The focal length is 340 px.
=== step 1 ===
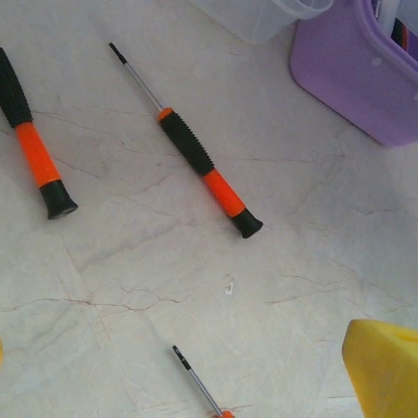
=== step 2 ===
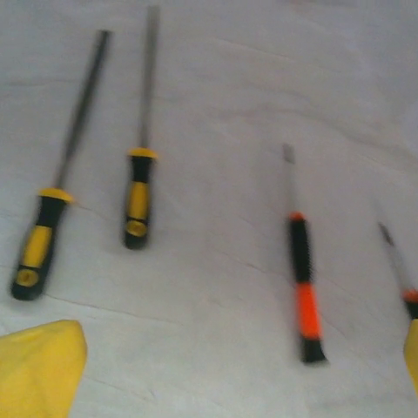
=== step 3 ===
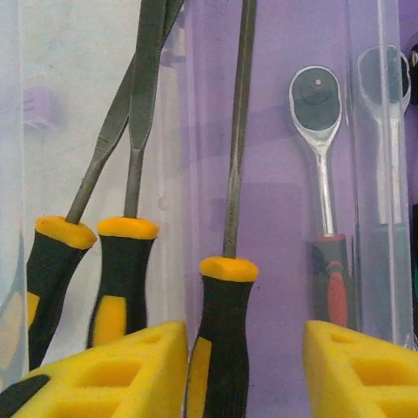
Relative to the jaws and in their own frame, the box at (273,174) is 2 cm to the right, 1 cm up and 10 cm forward.
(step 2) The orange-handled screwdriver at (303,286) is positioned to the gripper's right.
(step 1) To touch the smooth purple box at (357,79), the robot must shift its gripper 14 cm to the right, 5 cm up and 20 cm forward.
